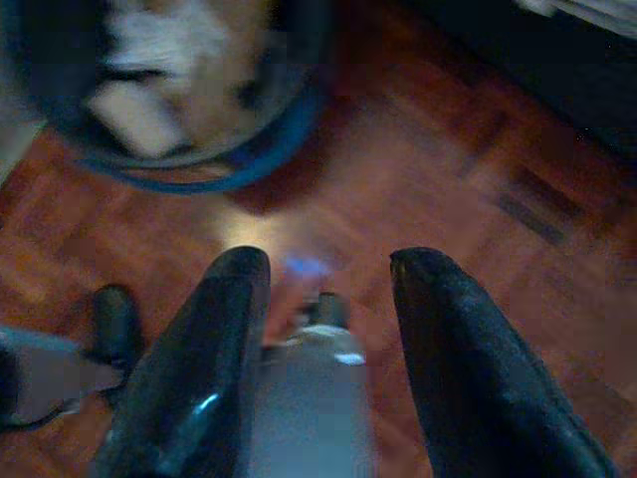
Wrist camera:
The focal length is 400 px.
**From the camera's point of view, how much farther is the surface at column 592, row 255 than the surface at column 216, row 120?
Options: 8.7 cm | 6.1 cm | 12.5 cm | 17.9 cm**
17.9 cm

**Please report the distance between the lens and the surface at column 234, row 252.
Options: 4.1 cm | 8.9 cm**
8.9 cm

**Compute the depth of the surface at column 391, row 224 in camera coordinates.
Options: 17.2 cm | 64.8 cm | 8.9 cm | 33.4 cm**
64.8 cm

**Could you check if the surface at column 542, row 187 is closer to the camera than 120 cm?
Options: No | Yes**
Yes

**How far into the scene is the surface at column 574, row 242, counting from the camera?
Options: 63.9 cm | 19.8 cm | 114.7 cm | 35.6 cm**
63.9 cm

